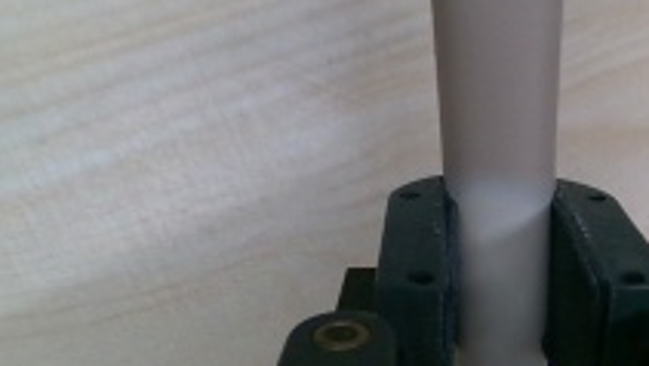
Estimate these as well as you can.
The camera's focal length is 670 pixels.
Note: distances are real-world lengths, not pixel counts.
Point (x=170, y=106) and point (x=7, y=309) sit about five centimetres from each other.
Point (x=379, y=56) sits sixteen centimetres from the camera.
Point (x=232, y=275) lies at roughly fifteen centimetres from the camera.
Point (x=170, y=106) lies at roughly sixteen centimetres from the camera.
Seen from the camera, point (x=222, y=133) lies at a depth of fifteen centimetres.
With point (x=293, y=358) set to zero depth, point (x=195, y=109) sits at nine centimetres.
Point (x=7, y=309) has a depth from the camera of fourteen centimetres.
